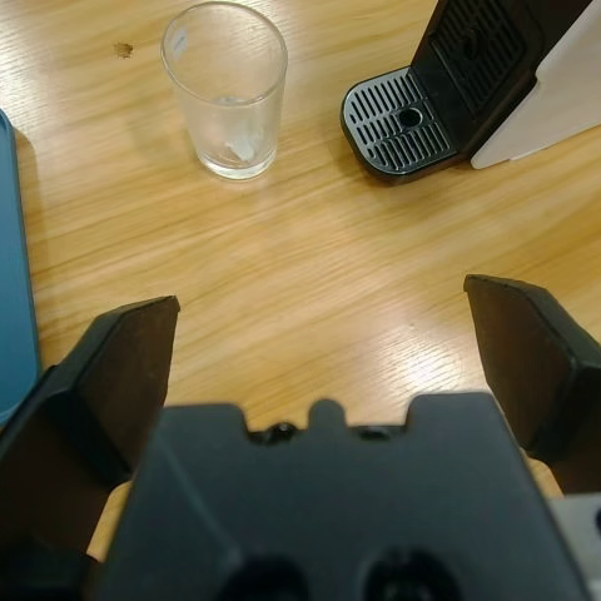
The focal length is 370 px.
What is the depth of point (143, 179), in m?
0.28
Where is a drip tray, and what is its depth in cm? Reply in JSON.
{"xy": [392, 125], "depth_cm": 29.1}
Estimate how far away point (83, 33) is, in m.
0.29
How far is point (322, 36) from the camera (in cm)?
32.4
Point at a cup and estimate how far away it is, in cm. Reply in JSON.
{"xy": [226, 55], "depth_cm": 26.0}
